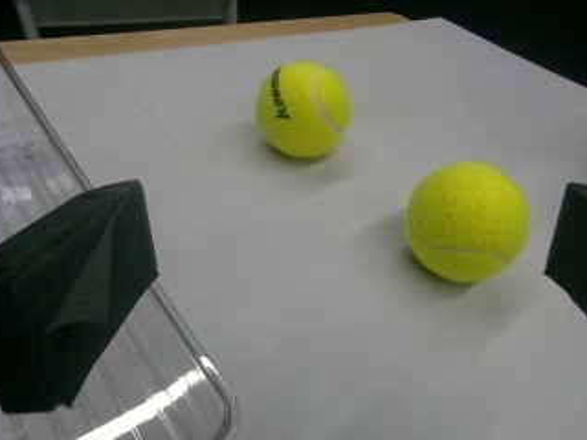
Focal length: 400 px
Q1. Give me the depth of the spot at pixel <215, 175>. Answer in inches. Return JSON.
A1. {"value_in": 11}

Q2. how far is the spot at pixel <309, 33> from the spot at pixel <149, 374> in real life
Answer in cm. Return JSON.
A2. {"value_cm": 46}

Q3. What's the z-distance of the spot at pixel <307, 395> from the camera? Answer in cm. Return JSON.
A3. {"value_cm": 17}

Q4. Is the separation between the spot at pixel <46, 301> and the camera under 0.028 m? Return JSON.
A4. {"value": false}

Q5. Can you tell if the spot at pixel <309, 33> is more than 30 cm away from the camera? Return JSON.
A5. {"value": true}

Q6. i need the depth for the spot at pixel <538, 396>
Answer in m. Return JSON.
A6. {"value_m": 0.18}

